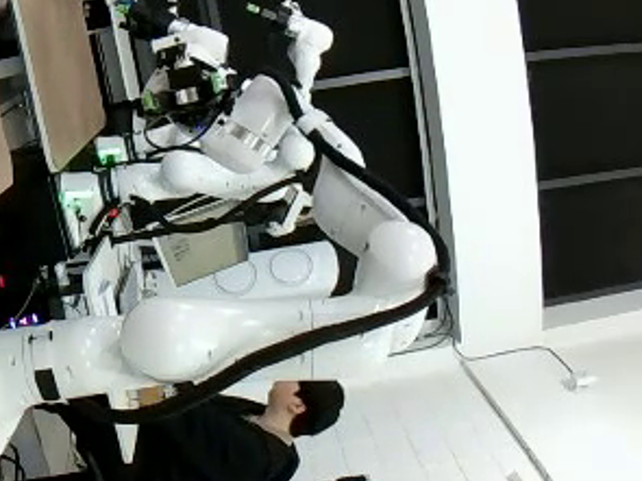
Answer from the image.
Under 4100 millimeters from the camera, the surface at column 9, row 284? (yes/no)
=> Yes.
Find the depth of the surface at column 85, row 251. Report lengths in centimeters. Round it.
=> 215 centimeters.
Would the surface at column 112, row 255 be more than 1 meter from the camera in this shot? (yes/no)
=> Yes.
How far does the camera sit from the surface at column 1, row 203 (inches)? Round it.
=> 78 inches.
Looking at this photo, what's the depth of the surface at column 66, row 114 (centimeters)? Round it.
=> 224 centimeters.
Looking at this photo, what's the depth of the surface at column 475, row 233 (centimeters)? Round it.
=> 503 centimeters.
